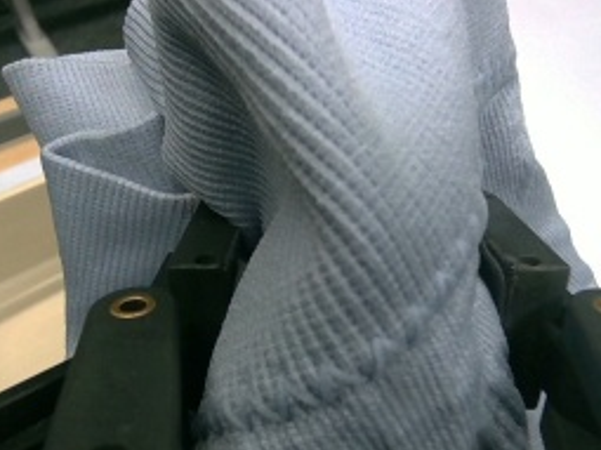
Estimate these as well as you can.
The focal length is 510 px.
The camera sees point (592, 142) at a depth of 358 millimetres.
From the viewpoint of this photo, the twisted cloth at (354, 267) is 67 millimetres away.
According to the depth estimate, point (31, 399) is 69 millimetres from the camera.
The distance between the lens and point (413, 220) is 71 millimetres.
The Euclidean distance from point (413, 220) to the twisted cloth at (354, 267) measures 12 millimetres.
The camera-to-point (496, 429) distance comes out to 71 millimetres.
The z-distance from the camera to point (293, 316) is 68 millimetres.
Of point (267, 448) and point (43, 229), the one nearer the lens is point (267, 448).
